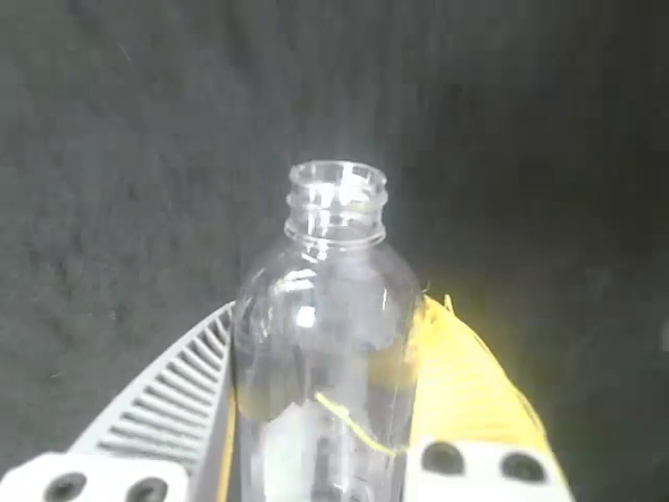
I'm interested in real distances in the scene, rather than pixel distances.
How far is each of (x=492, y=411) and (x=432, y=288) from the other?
0.087 m

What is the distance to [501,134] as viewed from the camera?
0.529ft

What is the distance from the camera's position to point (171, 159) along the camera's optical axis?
180 mm

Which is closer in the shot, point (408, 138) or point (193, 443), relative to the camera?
point (193, 443)

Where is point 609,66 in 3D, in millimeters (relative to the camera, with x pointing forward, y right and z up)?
(152, 92, 57)

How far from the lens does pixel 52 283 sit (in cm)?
20.0

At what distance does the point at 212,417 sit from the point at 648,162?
156mm

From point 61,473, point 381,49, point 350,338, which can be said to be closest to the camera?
point 61,473

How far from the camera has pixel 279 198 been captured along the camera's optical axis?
17.7cm

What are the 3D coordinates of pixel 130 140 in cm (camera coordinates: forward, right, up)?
(18.2, -7.4, 4.0)

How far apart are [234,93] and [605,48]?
124mm

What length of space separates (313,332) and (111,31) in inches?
5.62

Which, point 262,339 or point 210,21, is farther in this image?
point 210,21

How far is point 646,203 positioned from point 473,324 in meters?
0.070

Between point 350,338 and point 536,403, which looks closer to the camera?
point 350,338

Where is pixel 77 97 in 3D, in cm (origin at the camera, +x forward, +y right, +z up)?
(18.3, -9.4, 5.6)

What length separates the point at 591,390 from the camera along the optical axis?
0.174 metres

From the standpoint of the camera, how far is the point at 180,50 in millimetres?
171

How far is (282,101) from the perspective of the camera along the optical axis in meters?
0.170

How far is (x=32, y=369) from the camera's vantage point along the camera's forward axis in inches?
8.28

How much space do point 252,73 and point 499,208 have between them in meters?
0.099

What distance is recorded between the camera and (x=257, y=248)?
182 mm

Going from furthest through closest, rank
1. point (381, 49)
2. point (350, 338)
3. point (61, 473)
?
point (381, 49)
point (350, 338)
point (61, 473)
